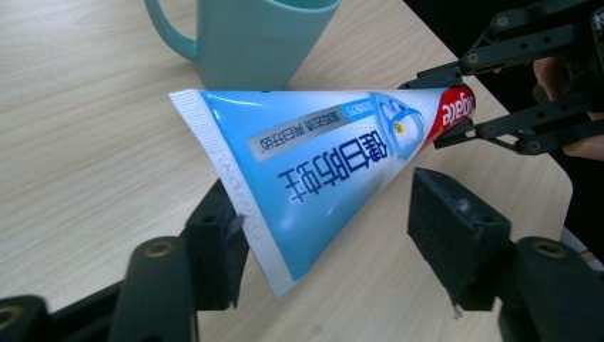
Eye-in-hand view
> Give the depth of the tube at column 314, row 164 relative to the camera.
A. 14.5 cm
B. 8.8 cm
B
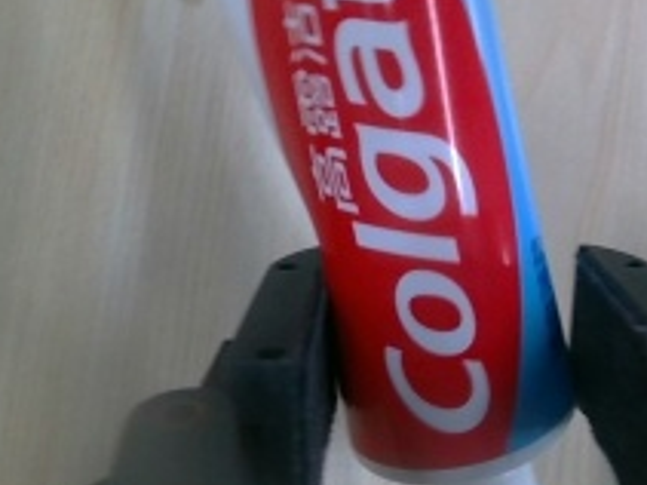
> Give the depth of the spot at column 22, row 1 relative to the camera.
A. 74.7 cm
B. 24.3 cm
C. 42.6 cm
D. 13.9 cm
D
